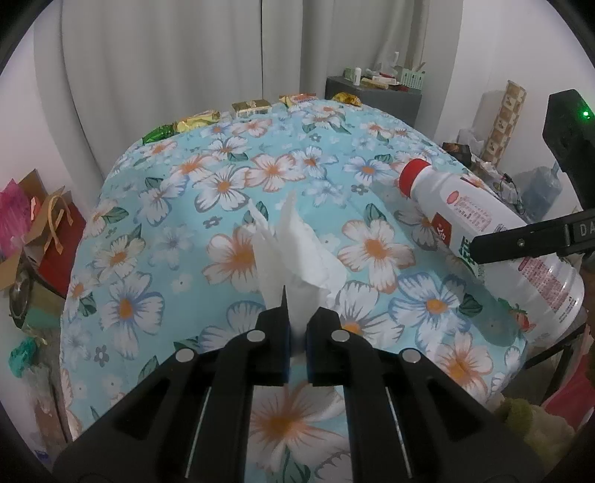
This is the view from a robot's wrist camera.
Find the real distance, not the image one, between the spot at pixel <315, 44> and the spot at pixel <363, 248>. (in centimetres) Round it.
About 117 centimetres.

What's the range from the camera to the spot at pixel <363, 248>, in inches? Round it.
About 7 inches.

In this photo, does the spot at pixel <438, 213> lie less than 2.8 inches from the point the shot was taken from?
No.

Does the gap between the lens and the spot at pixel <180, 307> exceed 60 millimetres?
Yes.

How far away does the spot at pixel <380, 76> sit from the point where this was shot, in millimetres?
About 1041 millimetres.

